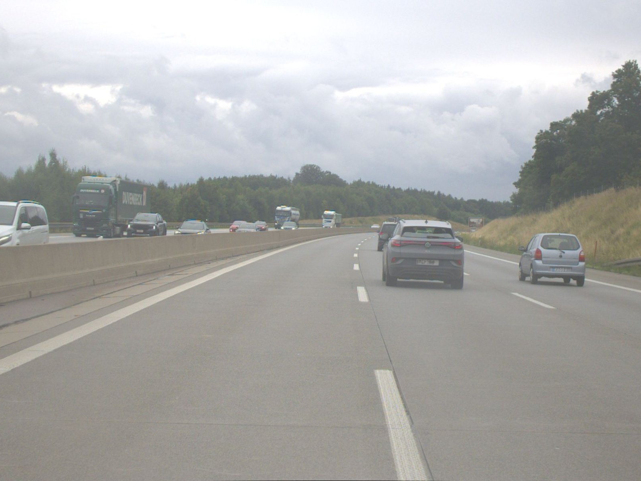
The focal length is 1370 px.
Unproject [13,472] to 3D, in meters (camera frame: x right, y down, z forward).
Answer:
(-1.81, 1.36, 8.11)

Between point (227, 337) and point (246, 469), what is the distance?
8954 mm

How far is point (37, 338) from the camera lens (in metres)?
16.4

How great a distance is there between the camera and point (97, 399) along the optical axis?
1132 centimetres

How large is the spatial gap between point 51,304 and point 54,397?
38.9 ft

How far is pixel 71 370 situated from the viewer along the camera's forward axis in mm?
13189

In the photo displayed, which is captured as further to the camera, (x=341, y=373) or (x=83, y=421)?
(x=341, y=373)

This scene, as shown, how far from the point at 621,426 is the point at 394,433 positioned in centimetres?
185

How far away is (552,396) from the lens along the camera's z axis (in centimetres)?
1222

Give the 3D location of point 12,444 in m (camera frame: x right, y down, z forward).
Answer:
(-2.04, 1.34, 9.08)

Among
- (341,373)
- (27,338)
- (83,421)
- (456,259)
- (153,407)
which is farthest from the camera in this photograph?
(456,259)

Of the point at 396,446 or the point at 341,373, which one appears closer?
the point at 396,446

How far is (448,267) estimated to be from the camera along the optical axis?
30.3m

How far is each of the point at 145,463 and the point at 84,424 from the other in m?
1.70

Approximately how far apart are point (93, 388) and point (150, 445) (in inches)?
115

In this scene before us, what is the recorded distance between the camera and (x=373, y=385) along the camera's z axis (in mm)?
12769

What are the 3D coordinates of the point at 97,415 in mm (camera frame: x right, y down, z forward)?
(-1701, 1320, 10457)

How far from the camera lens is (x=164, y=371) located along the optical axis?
44.1 ft

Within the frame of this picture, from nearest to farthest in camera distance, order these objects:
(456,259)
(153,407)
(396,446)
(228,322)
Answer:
(396,446) < (153,407) < (228,322) < (456,259)

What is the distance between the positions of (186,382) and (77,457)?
158 inches

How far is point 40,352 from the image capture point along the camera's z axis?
587 inches

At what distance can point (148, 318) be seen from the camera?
19.9m

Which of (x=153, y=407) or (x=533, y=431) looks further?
(x=153, y=407)
